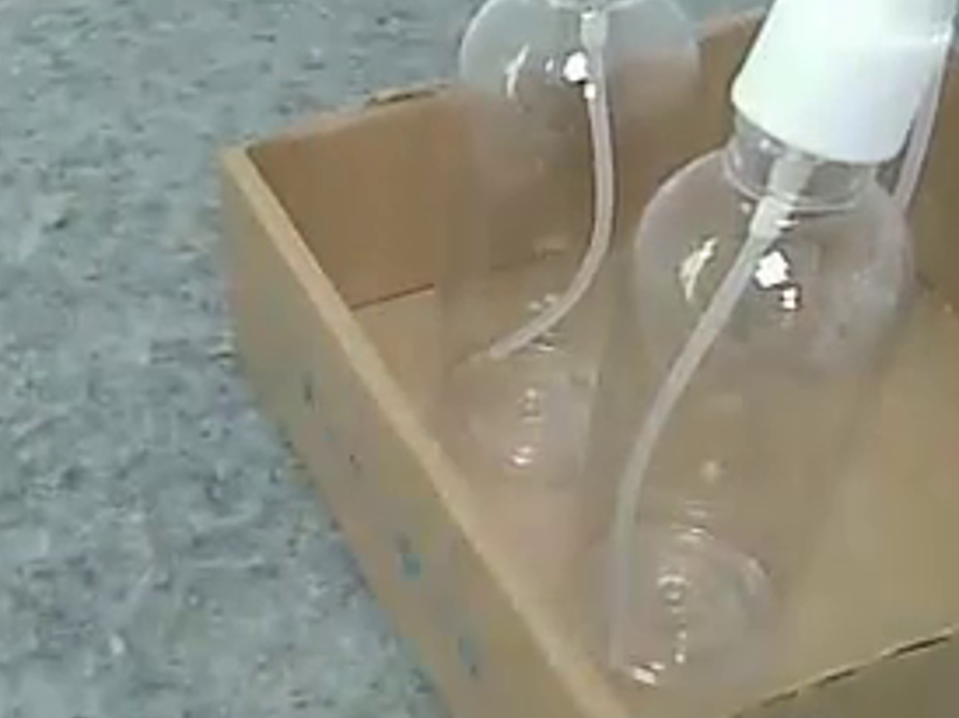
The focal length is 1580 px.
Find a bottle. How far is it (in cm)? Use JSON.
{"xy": [582, 61], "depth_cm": 27.2}
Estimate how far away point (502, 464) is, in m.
0.339
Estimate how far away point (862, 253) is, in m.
0.240
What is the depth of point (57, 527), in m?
0.339
